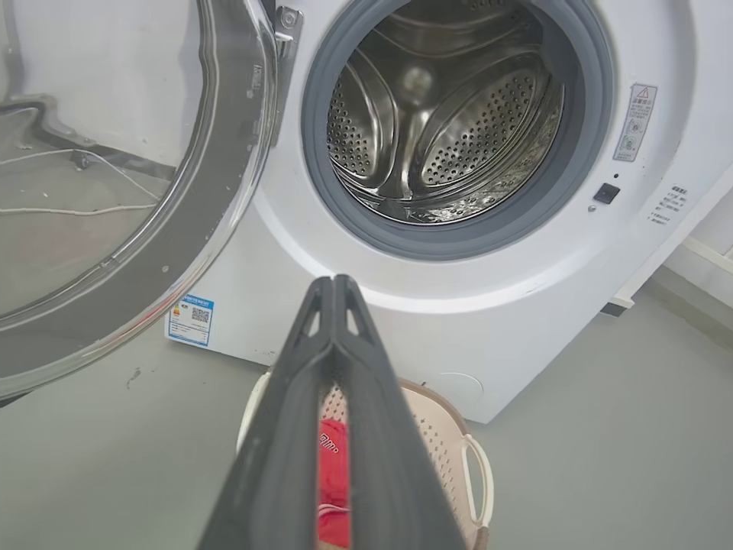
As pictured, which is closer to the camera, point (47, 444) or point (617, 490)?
point (47, 444)

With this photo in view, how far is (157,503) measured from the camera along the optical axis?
1.538 ft

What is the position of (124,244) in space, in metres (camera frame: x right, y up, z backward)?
(-0.199, 0.025, -0.293)

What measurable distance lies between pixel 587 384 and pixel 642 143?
73.8 cm

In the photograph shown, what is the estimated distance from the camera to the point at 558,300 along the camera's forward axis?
0.542 metres

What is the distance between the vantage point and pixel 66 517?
0.420 metres

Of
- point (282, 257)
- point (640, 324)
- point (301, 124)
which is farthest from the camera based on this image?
point (640, 324)

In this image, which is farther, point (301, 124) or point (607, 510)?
point (607, 510)

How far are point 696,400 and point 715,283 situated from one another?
907 mm

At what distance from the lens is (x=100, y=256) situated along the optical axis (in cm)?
28.1

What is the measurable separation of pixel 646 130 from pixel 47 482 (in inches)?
32.65

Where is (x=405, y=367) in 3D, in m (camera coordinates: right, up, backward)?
(0.062, -0.152, -0.632)

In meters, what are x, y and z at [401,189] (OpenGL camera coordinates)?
(0.078, 0.200, -0.884)

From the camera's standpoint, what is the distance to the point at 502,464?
2.327 feet

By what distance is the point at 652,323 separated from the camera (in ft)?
4.569

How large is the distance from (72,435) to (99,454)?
0.049 metres

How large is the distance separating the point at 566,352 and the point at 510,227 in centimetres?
71.3

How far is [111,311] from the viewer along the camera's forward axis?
28.2 cm

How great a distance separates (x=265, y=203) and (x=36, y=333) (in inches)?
11.41

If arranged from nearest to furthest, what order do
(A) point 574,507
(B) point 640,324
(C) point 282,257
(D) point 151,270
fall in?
(D) point 151,270
(C) point 282,257
(A) point 574,507
(B) point 640,324

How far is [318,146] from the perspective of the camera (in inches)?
17.50

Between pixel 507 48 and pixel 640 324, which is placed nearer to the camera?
pixel 507 48

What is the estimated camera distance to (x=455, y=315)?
565mm
